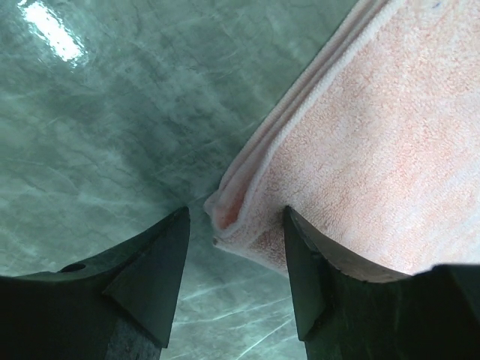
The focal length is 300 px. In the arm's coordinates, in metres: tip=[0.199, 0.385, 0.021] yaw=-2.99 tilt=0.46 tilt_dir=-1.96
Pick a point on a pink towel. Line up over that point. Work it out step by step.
Pink towel: at (369, 146)
Where the gripper would land: (235, 215)
Gap right in the image ≈ 0.071 m
Gap up in the image ≈ 0.030 m
Image right, in the arm's axes = (cos(yaw), sin(yaw)) = (cos(-2.99), sin(-2.99)) = (-0.989, -0.151)
Image up, in the arm's axes = (-sin(yaw), cos(yaw)) = (0.151, -0.989)
Move = gap right · image right + gap up · image up = 0.071 · (-0.989, -0.151) + 0.030 · (0.151, -0.989) = (-0.066, -0.040) m
Goal = tip + move = (0.199, 0.385) + (-0.066, -0.040) = (0.133, 0.345) m
Length of the move = √((-0.066)² + (-0.040)²) = 0.077 m
Lined up before moving (within 0.02 m)? 0.077 ≥ 0.02, so no
